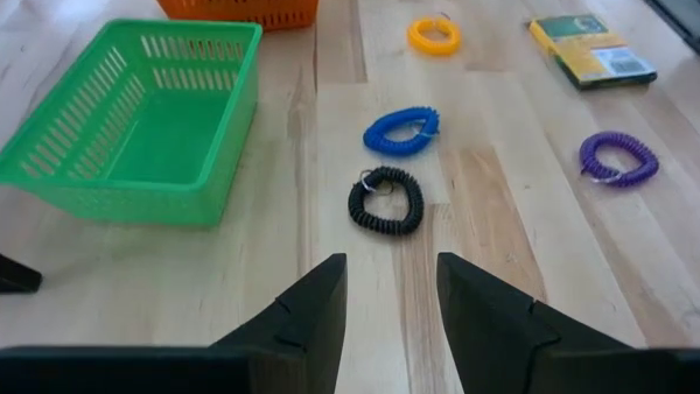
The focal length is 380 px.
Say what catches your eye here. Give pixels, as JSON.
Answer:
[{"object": "black band", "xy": [385, 202]}]

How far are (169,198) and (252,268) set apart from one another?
61 mm

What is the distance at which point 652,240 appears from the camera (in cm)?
23.3

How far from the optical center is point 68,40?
362mm

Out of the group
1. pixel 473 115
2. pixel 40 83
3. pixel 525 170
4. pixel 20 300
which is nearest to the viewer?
pixel 20 300

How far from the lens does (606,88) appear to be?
1.054ft

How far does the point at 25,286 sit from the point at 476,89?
33.8 cm

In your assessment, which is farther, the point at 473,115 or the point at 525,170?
the point at 473,115

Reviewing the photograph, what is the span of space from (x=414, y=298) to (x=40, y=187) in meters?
0.206

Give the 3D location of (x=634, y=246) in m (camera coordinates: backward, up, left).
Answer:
(-0.231, -0.031, -0.179)

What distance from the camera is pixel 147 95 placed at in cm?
30.1

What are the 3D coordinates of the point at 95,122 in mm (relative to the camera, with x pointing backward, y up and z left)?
(-255, 49, 170)

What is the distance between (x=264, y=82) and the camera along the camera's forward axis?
32.6cm

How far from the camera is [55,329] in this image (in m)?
0.204

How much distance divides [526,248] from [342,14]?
297 millimetres

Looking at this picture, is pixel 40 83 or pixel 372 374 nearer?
pixel 372 374

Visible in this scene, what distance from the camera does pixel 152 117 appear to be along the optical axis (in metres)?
0.294

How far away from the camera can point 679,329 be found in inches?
7.92
